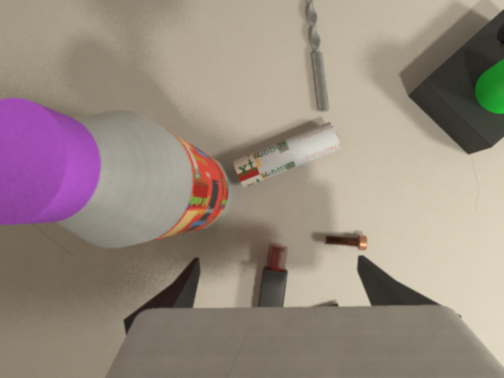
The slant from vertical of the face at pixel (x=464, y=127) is 1°.
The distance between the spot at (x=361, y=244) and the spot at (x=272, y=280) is 5.8 cm.
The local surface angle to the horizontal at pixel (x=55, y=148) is 0°.
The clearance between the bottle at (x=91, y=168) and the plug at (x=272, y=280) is 3.5 cm.
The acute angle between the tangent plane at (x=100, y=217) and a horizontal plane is 66°.
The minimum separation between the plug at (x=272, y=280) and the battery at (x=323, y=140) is 3.9 cm.
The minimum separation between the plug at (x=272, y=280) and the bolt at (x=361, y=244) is 2.3 cm.
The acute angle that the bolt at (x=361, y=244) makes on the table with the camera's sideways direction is 4°.
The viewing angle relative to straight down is 8°.
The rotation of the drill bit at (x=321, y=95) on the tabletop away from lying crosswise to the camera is 84°.
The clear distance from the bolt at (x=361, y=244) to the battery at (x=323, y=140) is 4.7 cm.
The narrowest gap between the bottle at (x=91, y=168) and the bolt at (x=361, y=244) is 6.4 cm.
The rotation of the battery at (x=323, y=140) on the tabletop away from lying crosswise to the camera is 21°.
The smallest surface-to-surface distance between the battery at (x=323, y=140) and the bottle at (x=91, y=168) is 0.7 cm.
